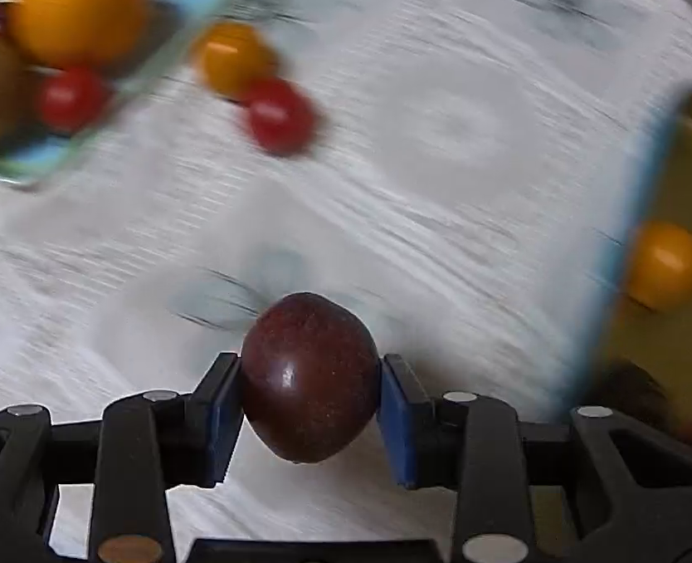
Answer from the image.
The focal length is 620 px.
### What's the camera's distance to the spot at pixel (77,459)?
About 93 mm

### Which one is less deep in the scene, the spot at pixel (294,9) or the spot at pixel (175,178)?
The spot at pixel (175,178)

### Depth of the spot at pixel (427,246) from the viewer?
About 263 mm

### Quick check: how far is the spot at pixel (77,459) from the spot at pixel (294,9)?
About 290 mm

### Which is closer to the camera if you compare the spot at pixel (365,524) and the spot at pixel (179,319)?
The spot at pixel (365,524)

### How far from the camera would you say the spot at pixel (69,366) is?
About 221 mm

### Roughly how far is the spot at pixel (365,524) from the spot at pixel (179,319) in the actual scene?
About 105 mm

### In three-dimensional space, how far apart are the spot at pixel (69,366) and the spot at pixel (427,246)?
About 155 mm

